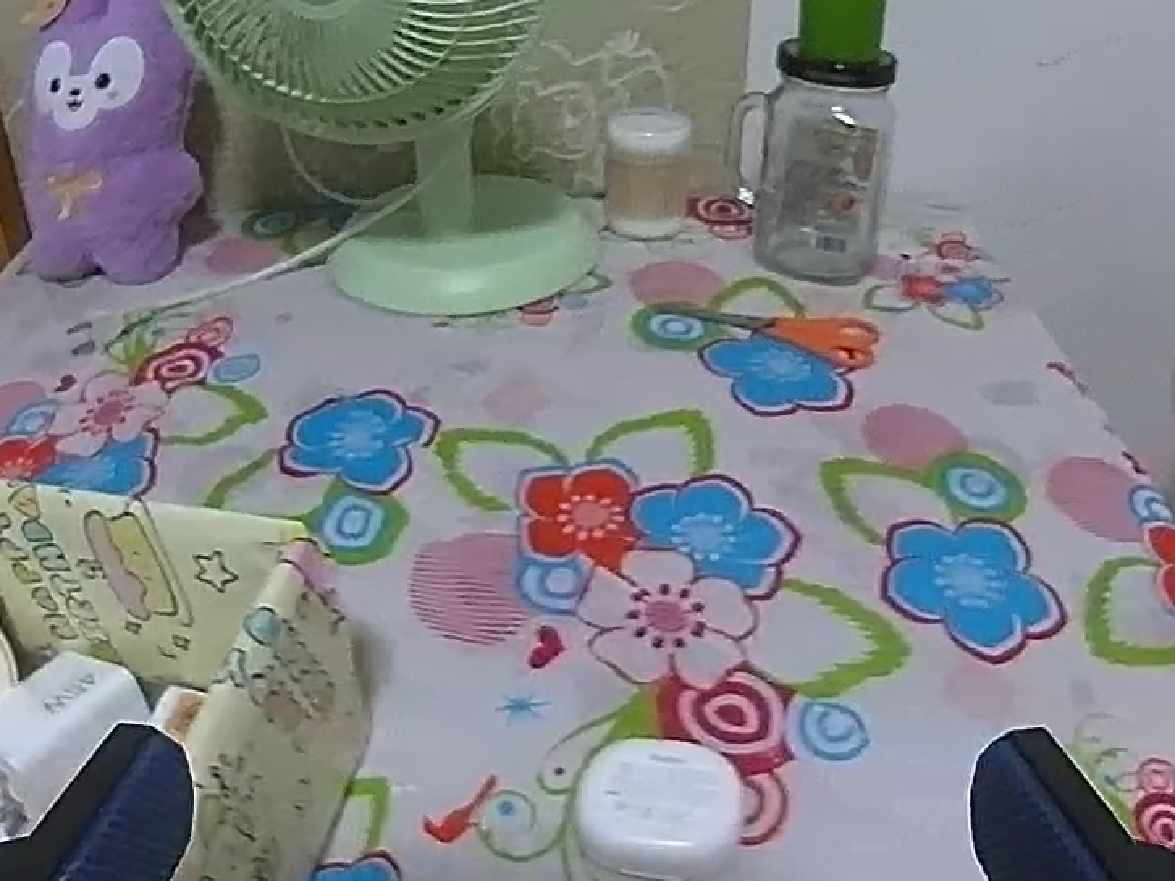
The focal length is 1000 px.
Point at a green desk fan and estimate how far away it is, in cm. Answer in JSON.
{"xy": [362, 0], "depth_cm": 42.1}
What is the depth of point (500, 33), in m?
0.445
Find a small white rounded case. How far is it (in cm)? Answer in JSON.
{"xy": [653, 809], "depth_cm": 28.9}
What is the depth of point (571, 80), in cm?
66.0
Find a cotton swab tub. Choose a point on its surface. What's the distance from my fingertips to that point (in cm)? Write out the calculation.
Where the fingertips would meet: at (586, 733), depth: about 12.9 cm
Cotton swab tub: at (648, 170), depth: about 62.2 cm
Forward = object depth - fingertip depth = 62.2 - 12.9 = 49.3 cm
Right of the fingertips: about 4.4 cm
Down from the fingertips: about -22.2 cm
Distance = sqrt(forward^2 + right^2 + down^2) = sqrt(49.3^2 + 4.4^2 + (-22.2)^2) = 54.2 cm
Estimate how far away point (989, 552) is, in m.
0.404
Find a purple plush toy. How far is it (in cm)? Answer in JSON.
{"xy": [104, 130], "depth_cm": 56.5}
